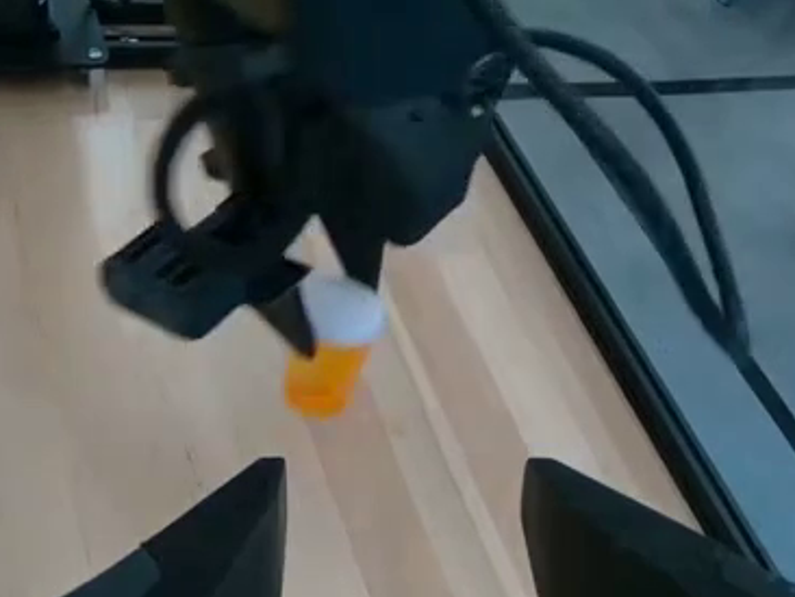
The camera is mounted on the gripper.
Q: aim check on the bottle, tolerance 0.02 m
A: Nope
Q: What is the remaining forward travel for the fingers to reach the bottle? I need it in m. Roughly is fine.
A: ~0.25 m
